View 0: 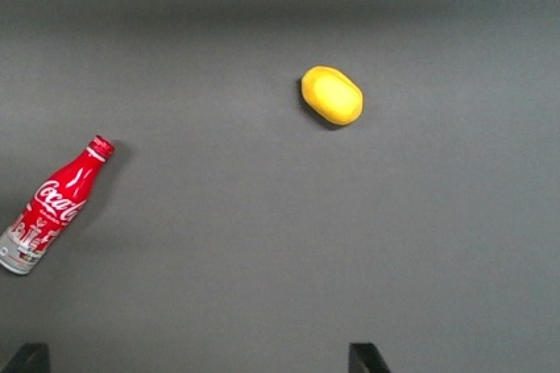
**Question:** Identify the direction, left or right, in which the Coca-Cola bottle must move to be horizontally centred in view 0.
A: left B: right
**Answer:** B: right

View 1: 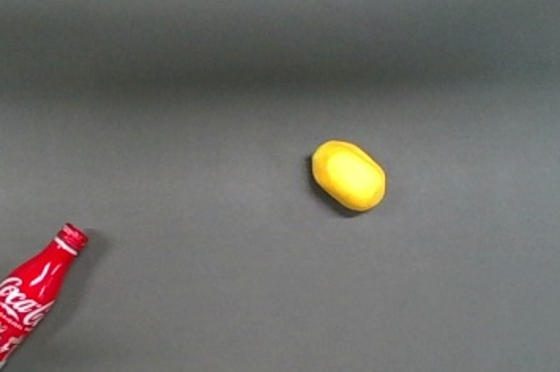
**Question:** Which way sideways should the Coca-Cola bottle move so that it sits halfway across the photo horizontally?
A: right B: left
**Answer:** A: right

